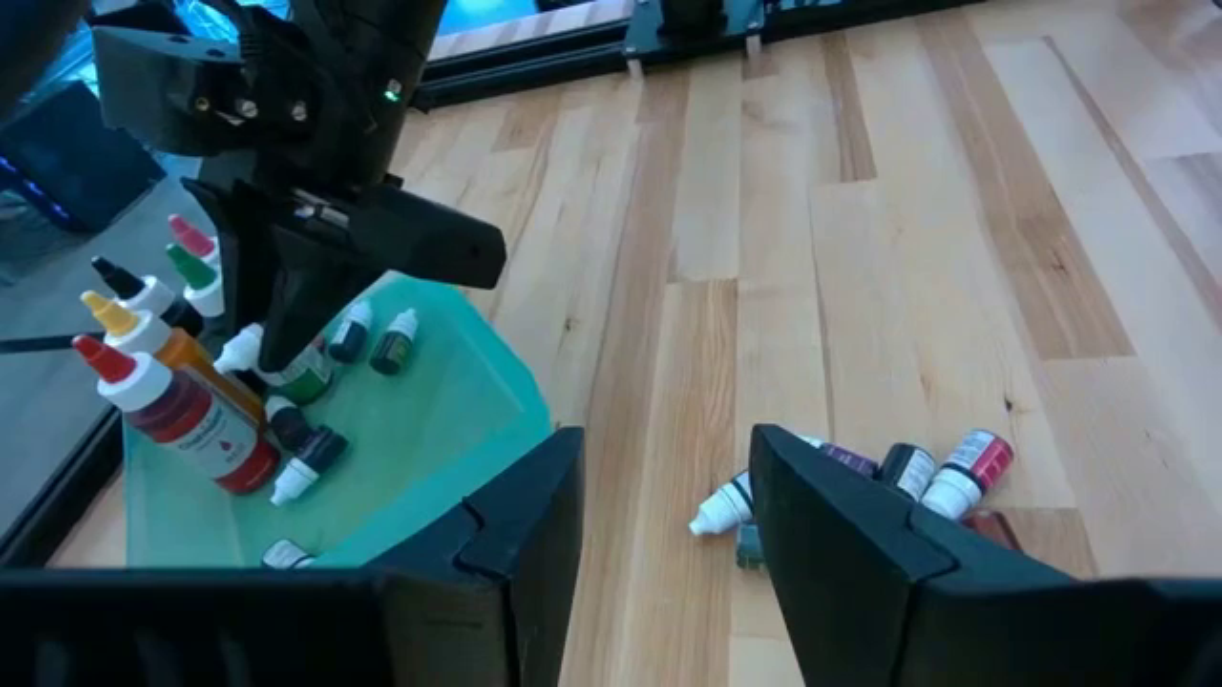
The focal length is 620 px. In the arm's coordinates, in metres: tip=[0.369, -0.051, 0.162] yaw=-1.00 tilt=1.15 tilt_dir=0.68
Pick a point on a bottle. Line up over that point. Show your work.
Bottle: at (176, 411)
Where the gripper would land: below the picture
Offset right in the picture ≈ -0.258 m
Offset up in the picture ≈ 0.131 m
Picture right, in the arm's axes = (cos(yaw), sin(yaw)) = (cos(-1.00), sin(-1.00)) = (0.540, -0.841)
Picture up, in the arm's axes = (-sin(yaw), cos(yaw)) = (0.841, 0.540)
Move = offset right × picture right + offset up × picture up = -0.258 × (0.540, -0.841) + 0.131 × (0.841, 0.540) = (-0.029, 0.288) m
New position = tip + move = (0.369, -0.051) + (-0.029, 0.288) = (0.340, 0.237) m
Distance to move = √((-0.029)² + 0.288²) = 0.289 m
Lined up before moving (within 0.02 m)? 0.289 ≥ 0.02, so no
